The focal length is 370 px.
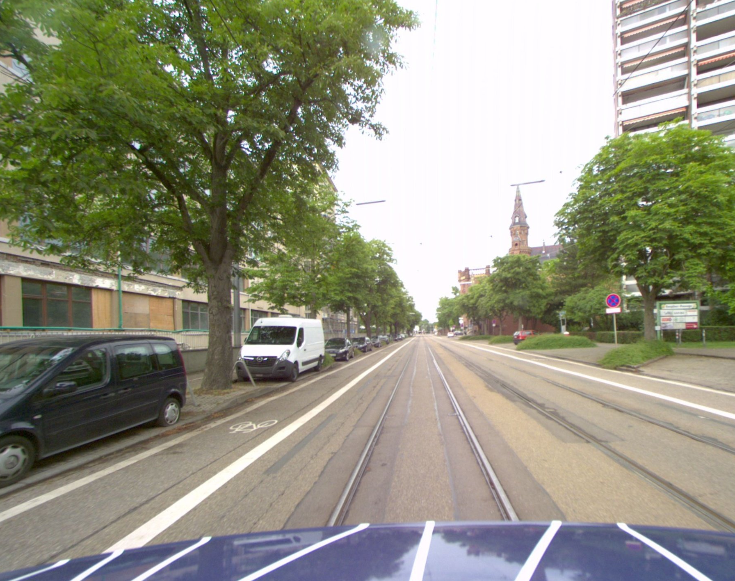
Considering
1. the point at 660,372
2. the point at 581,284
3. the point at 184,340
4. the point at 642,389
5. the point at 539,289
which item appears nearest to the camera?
the point at 642,389

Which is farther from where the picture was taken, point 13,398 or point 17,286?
point 17,286

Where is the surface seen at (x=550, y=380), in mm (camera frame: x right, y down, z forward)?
(5868, 2832, 10840)

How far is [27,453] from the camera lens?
526 cm

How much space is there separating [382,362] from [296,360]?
8.43 meters

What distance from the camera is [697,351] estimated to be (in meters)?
16.7

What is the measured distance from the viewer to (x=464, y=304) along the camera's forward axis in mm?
65575

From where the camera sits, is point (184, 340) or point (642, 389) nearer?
point (642, 389)

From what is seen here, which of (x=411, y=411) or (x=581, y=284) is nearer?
(x=411, y=411)

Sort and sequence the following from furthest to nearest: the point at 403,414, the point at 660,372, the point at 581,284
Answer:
the point at 581,284
the point at 660,372
the point at 403,414

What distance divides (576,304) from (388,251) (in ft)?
65.7

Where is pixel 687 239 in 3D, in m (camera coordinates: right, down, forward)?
(12.13, -2.01, 12.58)

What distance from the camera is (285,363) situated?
13603 millimetres

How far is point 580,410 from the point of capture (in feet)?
21.9

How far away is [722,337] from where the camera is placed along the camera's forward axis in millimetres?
20600

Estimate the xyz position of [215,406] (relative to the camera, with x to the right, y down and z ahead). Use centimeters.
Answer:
(-365, 291, 981)

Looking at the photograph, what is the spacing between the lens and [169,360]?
8131 mm

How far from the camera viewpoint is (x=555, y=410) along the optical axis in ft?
22.4

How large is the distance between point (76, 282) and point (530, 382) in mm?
24324

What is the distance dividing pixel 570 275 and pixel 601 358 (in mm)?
24389

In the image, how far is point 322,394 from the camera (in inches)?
438

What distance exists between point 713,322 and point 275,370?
102 feet

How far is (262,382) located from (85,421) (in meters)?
9.07
